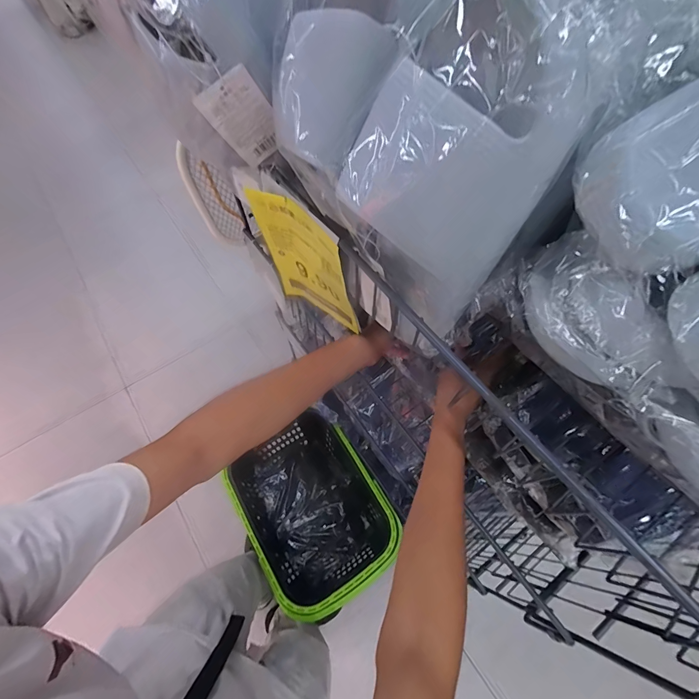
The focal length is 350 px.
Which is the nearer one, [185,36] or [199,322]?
[185,36]

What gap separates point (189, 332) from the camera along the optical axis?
2220 millimetres

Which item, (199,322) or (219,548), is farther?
(199,322)

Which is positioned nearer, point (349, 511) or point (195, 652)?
point (195, 652)

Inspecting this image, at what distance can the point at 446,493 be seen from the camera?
1.347 feet

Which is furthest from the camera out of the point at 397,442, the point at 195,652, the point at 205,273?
the point at 205,273

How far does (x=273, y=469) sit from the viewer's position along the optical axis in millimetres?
1192

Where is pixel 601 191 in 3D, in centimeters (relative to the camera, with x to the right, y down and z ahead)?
(14.0, -8.8, 19.4)

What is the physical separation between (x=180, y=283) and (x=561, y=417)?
2.282 metres

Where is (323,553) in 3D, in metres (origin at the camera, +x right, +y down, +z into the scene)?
(-0.080, 0.621, 1.063)

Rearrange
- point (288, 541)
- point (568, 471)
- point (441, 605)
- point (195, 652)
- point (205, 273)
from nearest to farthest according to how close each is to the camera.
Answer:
point (441, 605)
point (568, 471)
point (195, 652)
point (288, 541)
point (205, 273)

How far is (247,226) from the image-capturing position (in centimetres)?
70.1

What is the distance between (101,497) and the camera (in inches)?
11.19

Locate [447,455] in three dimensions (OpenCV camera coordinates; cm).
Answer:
(12.1, 13.2, 43.2)

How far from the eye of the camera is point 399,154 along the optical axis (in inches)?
8.01

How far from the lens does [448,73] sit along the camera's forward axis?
176 mm

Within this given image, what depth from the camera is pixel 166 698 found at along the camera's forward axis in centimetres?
41.6

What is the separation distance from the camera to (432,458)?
441mm

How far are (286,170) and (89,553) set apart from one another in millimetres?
384

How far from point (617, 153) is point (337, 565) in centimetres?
118.2

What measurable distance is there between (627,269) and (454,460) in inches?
11.78

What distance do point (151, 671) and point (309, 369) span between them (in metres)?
0.433

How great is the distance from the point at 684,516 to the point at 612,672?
45.40 inches
